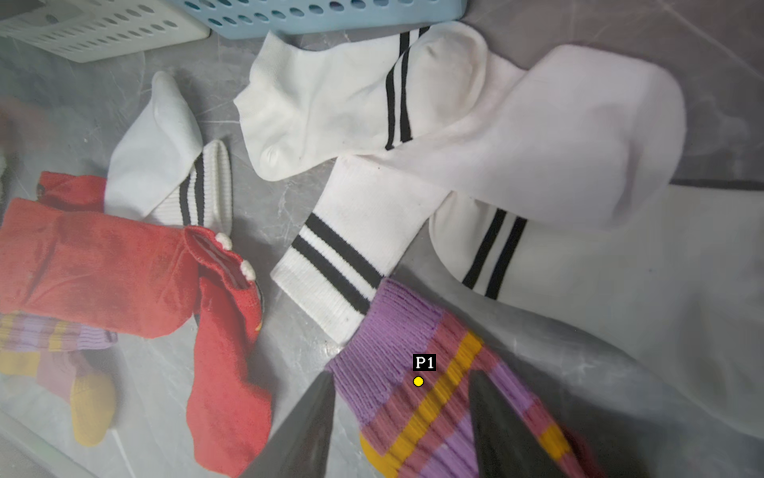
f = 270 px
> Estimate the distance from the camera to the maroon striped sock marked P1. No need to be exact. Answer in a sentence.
Its depth is about 151 mm.
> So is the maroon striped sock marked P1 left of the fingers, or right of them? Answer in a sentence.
The answer is right.
